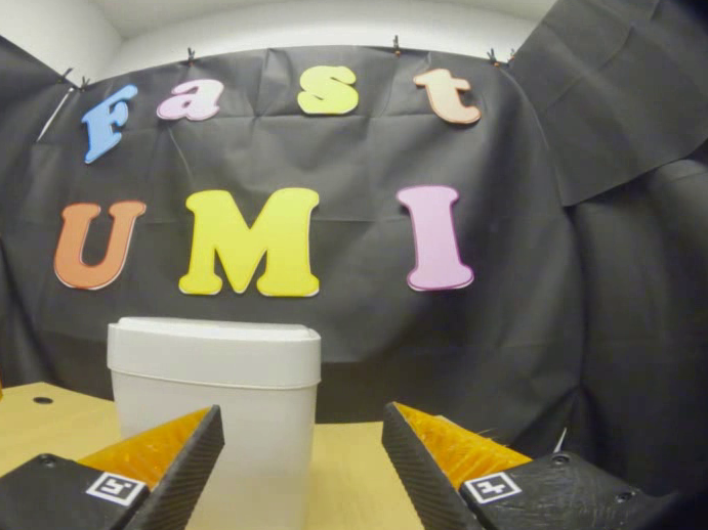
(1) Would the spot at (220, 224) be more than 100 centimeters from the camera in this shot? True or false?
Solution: false
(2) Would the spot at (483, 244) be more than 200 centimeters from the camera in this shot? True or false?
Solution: false
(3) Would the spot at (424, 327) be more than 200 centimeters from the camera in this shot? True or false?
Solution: false
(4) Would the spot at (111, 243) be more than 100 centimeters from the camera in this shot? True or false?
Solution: false
